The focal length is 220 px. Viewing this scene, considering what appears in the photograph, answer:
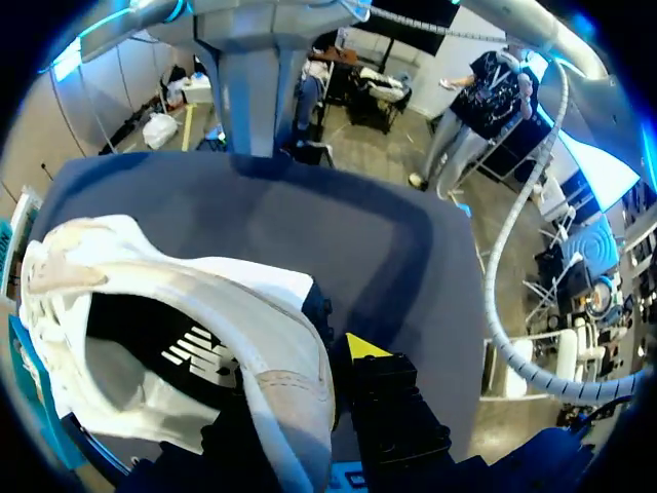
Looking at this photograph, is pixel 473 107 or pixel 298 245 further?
pixel 473 107

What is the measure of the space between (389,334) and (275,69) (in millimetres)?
809

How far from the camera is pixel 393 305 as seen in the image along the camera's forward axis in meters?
0.402

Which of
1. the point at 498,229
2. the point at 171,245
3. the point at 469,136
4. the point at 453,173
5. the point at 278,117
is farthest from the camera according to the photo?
the point at 498,229

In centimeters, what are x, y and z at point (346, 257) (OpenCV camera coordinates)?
(3.8, 1.1, 42.1)

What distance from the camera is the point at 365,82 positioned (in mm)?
1471

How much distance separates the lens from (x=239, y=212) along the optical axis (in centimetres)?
41.1

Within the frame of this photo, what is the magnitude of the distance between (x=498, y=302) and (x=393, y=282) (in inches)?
68.91

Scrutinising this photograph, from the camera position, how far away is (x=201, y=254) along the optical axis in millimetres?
362

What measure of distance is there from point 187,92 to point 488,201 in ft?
11.583

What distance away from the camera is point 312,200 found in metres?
0.456

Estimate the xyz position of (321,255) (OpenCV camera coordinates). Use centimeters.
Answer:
(-0.9, 0.7, 41.1)

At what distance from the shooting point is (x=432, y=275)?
1.470 feet

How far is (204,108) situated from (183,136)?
493 millimetres

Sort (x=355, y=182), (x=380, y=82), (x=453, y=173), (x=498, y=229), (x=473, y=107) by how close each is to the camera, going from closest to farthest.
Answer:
1. (x=355, y=182)
2. (x=473, y=107)
3. (x=453, y=173)
4. (x=380, y=82)
5. (x=498, y=229)

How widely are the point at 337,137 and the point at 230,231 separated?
166.3 centimetres

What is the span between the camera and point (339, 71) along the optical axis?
1616mm

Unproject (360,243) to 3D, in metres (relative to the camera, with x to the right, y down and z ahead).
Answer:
(0.070, -0.015, 0.440)

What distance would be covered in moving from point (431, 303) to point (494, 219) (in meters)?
2.188

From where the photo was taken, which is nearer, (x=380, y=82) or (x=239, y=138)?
(x=239, y=138)

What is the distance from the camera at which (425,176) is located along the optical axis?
1591 mm

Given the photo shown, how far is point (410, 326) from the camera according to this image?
0.392 meters

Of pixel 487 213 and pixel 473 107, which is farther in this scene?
pixel 487 213
